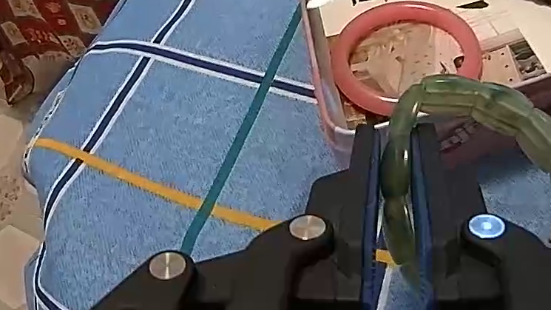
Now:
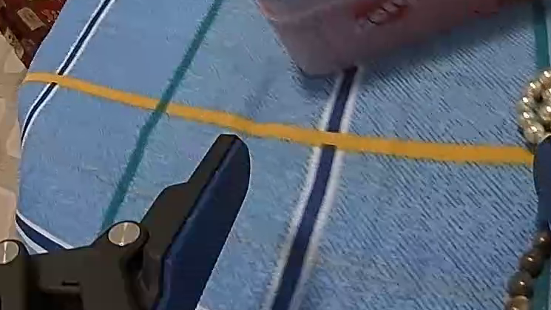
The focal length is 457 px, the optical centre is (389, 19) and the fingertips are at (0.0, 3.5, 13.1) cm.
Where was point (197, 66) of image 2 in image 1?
[241, 168]
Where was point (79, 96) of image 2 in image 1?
[110, 181]
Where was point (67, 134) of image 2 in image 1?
[101, 221]
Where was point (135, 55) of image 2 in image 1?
[170, 145]
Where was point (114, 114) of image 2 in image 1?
[151, 207]
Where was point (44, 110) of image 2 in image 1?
[71, 189]
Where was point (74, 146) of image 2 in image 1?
[110, 235]
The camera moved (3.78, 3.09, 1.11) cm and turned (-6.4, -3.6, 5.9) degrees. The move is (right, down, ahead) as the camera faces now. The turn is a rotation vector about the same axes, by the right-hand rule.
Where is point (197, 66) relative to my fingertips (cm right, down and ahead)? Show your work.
Match in image 1: (241, 168)
Lens distortion: large, but it has little effect on this depth
Without the rotation = (241, 168) rotated by (6.4, 3.6, -5.9) degrees = (289, 124)
Shift in x = 289 - 197 = 92 px
Pixels from centre = 289 - 389 = -100 px
Depth = (focal length * move right - pixels from centre * move ahead) / shift = (457 * 3.78 - (-100) * 1.11) / 92 = (1727.46 - (-111)) / 92 = 1838.46 / 92 = 20.0 cm
Right of the camera: about -9.0 cm
Down from the camera: about 2.2 cm
Offset = (right, down, depth) - fingertips = (-9.0, 2.2, 20.0) - (0.0, 3.5, 13.1) = (-9.0, -1.3, 6.9) cm
Is that point where the fingertips would close? no
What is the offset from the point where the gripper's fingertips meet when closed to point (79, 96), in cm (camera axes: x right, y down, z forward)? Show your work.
Match in image 1: (110, 181)
Lens distortion: too large to triangulate
Depth: about 18.3 cm
Right of the camera: about -15.1 cm
Down from the camera: about 3.8 cm
Offset = (right, down, depth) - fingertips = (-15.1, 3.8, 18.3) - (0.0, 3.5, 13.1) = (-15.1, 0.3, 5.2) cm
Is that point where the fingertips would close? no
